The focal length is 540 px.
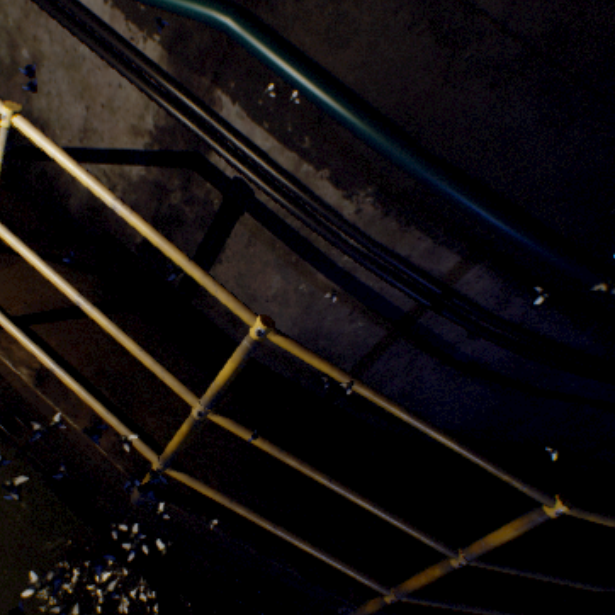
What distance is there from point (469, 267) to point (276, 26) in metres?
1.61

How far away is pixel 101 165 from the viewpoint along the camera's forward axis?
3654 millimetres

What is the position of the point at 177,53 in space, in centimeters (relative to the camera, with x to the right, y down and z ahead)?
(-75, -142, 316)

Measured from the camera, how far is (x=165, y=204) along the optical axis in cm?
356

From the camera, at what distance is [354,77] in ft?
9.31

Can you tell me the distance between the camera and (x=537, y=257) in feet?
9.77

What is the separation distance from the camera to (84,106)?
354 centimetres

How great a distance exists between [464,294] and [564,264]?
513 millimetres

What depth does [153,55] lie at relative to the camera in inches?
127

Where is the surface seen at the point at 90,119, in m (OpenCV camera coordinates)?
(-1.44, -1.23, 3.55)

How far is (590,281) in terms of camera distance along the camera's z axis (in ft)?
10.0

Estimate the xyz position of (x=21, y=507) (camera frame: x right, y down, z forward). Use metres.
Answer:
(-1.71, 1.19, 2.94)

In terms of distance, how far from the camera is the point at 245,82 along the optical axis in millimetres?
3064

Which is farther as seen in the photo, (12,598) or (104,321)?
(12,598)

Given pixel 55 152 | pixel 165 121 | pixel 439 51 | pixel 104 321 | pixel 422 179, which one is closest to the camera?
pixel 55 152

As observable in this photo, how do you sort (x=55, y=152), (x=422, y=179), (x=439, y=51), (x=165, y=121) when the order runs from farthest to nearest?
(x=165, y=121), (x=422, y=179), (x=439, y=51), (x=55, y=152)

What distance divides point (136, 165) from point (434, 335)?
2.18 metres

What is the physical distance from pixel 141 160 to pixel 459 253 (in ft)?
6.66

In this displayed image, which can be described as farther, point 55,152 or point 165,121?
point 165,121

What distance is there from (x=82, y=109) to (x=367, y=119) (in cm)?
196

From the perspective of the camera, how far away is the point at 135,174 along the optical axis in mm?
3572

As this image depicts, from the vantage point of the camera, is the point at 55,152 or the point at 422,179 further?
the point at 422,179

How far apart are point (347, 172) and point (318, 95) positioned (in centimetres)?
42
